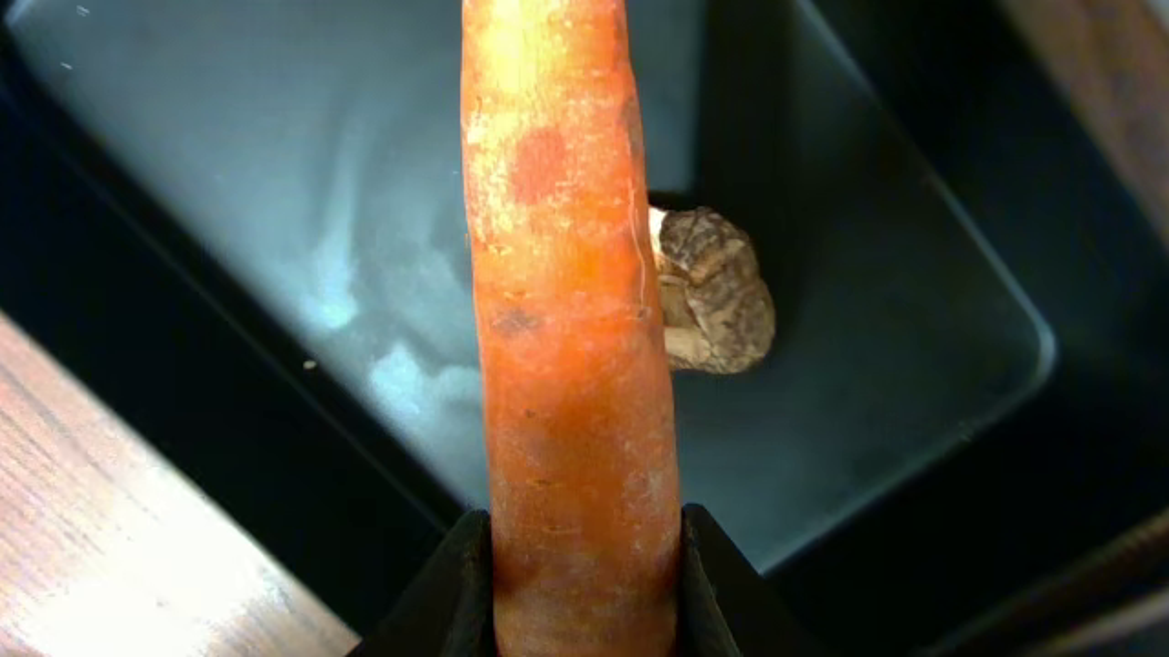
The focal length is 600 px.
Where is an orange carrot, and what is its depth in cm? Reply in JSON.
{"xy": [567, 311], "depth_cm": 7.6}
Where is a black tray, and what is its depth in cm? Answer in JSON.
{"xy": [877, 274], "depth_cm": 15.3}
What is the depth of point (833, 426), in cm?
16.5
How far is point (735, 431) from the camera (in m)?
0.167
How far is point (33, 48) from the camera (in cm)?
15.3
